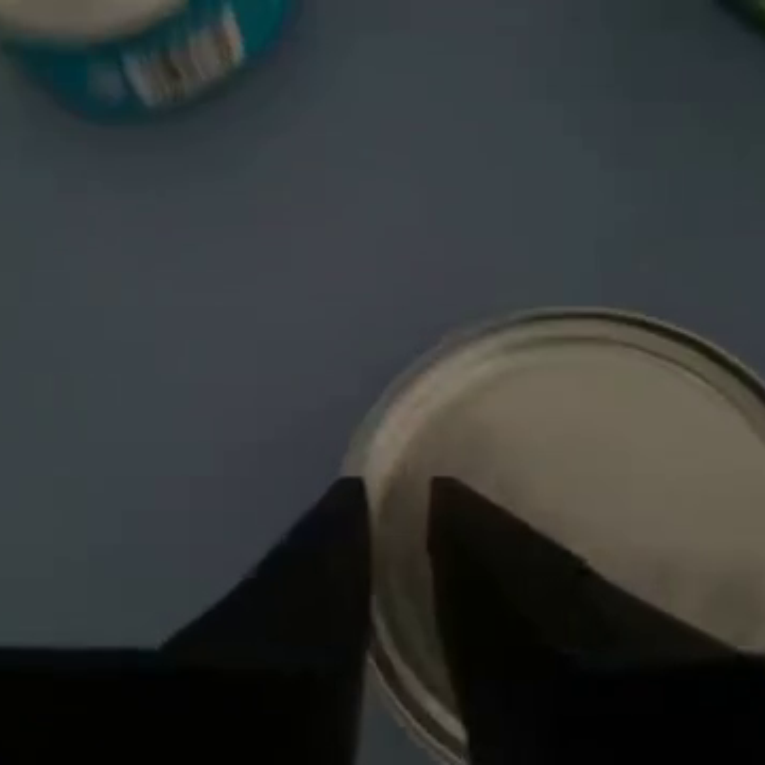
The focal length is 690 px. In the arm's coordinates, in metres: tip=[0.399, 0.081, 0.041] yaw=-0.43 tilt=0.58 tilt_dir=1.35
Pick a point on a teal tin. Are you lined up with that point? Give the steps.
Teal tin: at (128, 60)
Where the gripper would land: (406, 512)
Error right in the image ≈ -0.061 m
Error up in the image ≈ 0.102 m
Image right, in the arm's axes = (cos(yaw), sin(yaw)) = (cos(-0.43), sin(-0.43)) = (0.909, -0.417)
Image up, in the arm's axes = (-sin(yaw), cos(yaw)) = (0.417, 0.909)
Move = error right × image right + error up × image up = -0.061 × (0.909, -0.417) + 0.102 × (0.417, 0.909) = (-0.013, 0.118) m
Target = tip + move = (0.399, 0.081) + (-0.013, 0.118) = (0.386, 0.199) m
Distance to move = √((-0.013)² + 0.118²) = 0.119 m
Lined up (within 0.02 m)? 0.119 ≥ 0.02, so no
